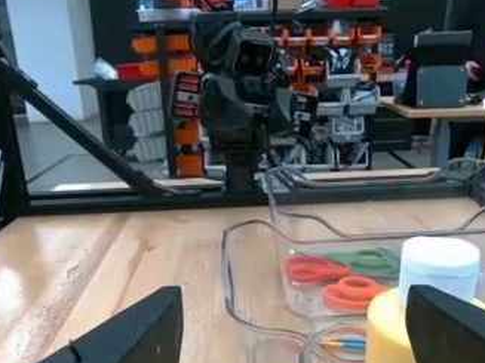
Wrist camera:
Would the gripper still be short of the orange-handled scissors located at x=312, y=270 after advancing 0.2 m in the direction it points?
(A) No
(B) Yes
B
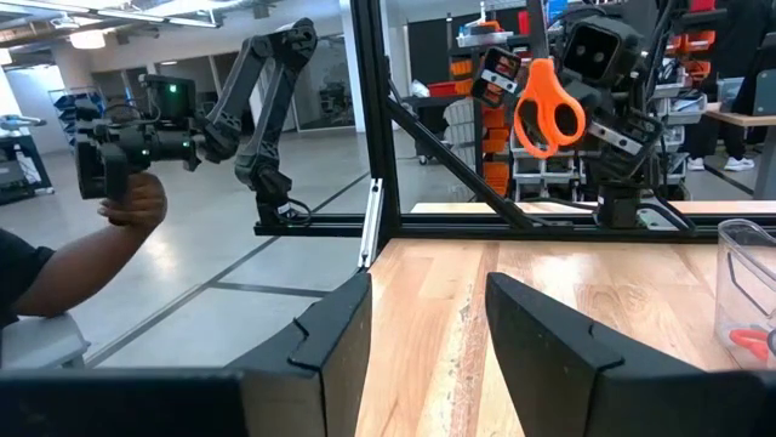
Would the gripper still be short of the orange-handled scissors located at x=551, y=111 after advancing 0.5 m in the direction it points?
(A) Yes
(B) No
B
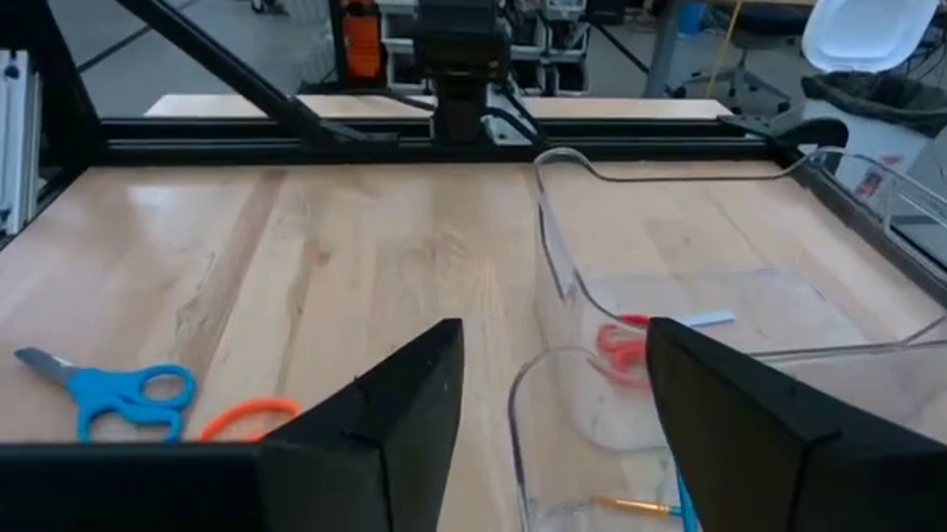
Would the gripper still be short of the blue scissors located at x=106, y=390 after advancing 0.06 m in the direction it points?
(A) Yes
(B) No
A
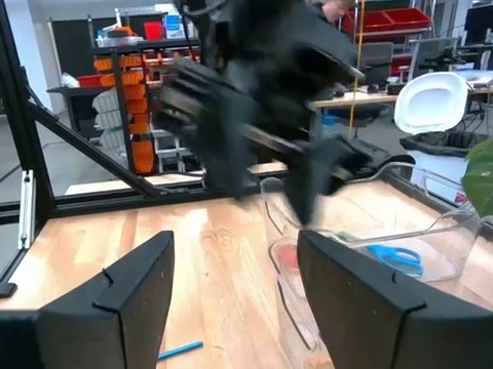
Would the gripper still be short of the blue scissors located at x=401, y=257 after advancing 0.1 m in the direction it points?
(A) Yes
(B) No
A
